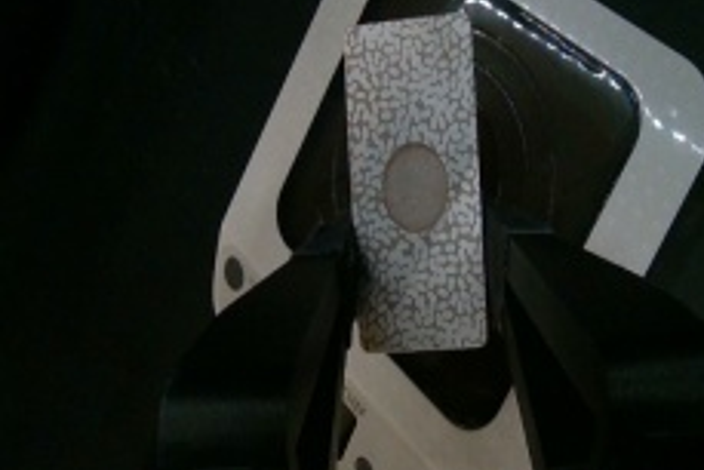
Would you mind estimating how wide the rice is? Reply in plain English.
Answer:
About 3.5 centimeters across.
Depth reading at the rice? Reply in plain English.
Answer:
I'd estimate 12.9 centimeters.
